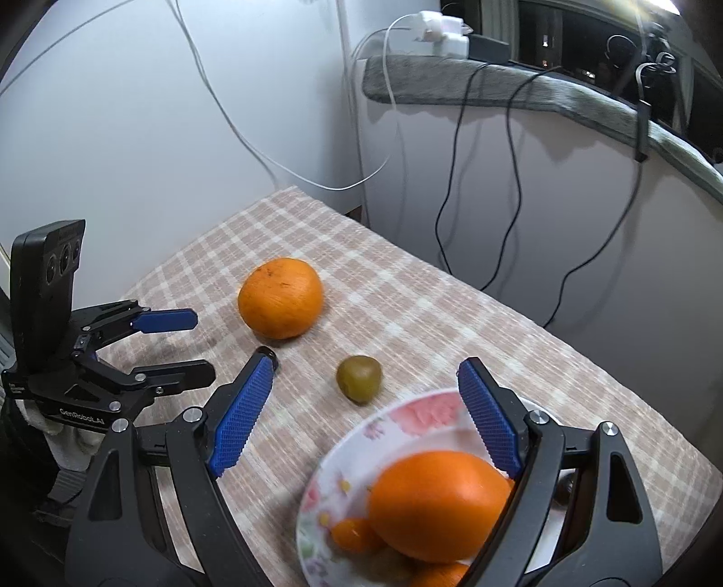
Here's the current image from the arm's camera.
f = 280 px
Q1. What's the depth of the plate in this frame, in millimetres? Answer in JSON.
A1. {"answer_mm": 154}

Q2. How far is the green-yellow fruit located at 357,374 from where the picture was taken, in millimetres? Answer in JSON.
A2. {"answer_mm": 180}

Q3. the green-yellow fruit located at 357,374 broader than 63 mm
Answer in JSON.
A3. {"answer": false}

